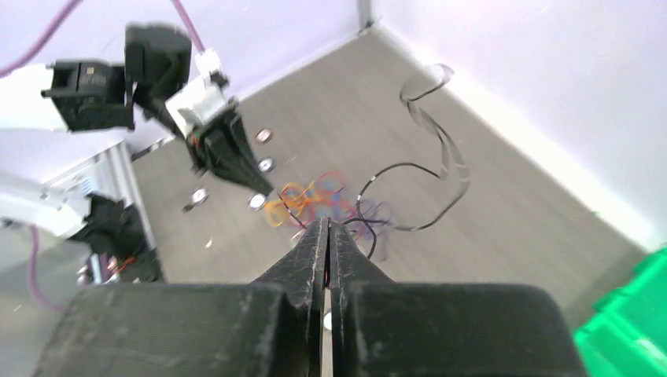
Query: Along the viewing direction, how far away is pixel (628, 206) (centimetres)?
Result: 54.4 centimetres from the camera.
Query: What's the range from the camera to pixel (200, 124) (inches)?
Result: Close to 15.0 inches.
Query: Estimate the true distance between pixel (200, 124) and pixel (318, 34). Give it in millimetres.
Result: Somewhere around 652 millimetres.
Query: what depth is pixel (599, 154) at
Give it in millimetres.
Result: 540 millimetres, roughly.
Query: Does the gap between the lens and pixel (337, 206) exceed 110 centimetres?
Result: No.
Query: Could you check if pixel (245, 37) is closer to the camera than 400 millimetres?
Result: No.
